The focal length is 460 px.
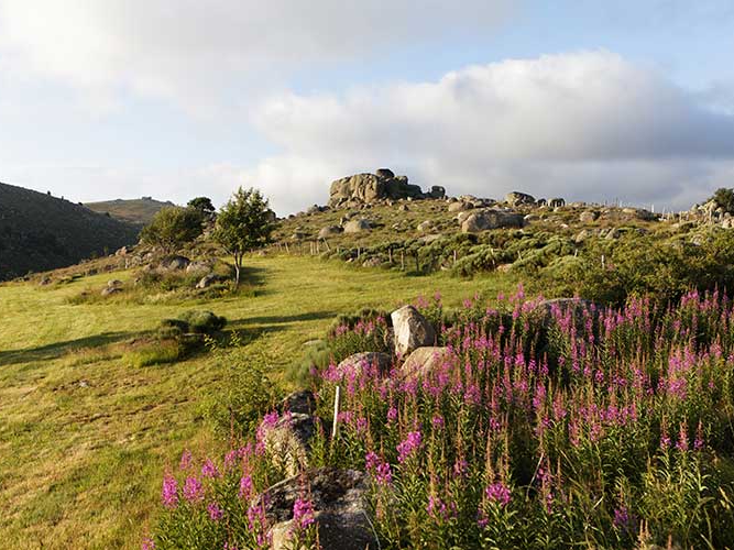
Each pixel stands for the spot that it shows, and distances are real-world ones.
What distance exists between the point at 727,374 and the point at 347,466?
5.99 metres

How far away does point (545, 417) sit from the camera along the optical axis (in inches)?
222

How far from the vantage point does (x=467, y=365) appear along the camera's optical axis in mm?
7151

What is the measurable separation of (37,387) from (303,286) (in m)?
16.4

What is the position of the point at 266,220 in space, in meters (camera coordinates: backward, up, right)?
(-30.99, 3.65, -6.69)

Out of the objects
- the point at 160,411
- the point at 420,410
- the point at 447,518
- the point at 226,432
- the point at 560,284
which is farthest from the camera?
the point at 560,284

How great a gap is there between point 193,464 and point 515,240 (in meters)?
34.1

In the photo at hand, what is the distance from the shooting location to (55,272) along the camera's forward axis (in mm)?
55562

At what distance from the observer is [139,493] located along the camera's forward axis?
24.5 feet

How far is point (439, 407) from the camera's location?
6.38 meters

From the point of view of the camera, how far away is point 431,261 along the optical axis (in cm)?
3308

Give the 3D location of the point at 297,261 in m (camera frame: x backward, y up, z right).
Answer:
(-43.90, 1.30, -6.56)

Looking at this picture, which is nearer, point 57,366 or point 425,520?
point 425,520

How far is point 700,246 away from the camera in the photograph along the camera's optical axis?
1509 cm

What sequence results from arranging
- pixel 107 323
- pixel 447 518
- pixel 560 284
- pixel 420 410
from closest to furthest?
1. pixel 447 518
2. pixel 420 410
3. pixel 560 284
4. pixel 107 323

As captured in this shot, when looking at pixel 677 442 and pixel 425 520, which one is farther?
pixel 677 442

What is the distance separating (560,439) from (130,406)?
414 inches

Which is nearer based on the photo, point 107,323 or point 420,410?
point 420,410

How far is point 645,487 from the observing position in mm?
4473

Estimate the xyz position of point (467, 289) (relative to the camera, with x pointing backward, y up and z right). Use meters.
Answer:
(-22.71, -0.74, 5.00)

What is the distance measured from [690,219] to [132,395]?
6795 cm

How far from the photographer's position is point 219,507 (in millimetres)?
4905

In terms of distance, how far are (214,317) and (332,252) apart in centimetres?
2519
